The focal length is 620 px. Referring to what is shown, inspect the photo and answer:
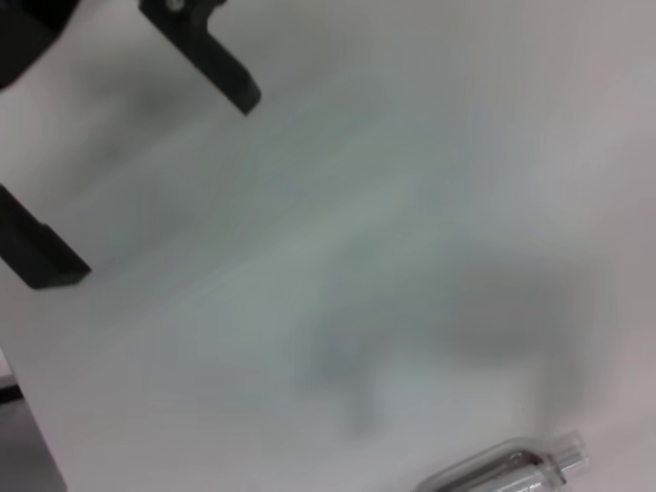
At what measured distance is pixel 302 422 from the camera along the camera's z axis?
23.5cm

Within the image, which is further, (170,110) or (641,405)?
(170,110)

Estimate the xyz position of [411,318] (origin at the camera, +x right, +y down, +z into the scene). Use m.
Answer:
(0.028, 0.026, 0.230)

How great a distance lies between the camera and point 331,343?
0.235m

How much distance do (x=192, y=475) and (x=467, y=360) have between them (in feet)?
0.376

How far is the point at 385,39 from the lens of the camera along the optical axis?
0.784 ft

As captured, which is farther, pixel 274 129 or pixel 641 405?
pixel 274 129

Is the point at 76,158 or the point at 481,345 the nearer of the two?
the point at 481,345

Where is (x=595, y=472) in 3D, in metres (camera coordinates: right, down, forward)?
(0.089, 0.077, 0.215)

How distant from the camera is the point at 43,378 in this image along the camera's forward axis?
256 millimetres

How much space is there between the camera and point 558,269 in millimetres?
221

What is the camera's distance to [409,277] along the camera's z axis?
9.10 inches

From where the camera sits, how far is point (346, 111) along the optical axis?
24.0 centimetres

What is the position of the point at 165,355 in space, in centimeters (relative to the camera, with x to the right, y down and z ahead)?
(-6.7, 4.3, 24.7)

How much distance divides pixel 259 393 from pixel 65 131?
0.136 meters

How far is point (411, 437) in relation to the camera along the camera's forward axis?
227 millimetres

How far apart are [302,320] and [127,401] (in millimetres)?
78

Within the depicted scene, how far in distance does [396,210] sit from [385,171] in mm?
15

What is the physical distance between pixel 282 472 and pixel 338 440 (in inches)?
0.98

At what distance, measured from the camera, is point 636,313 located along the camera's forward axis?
0.216m

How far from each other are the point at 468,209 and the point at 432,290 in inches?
1.29
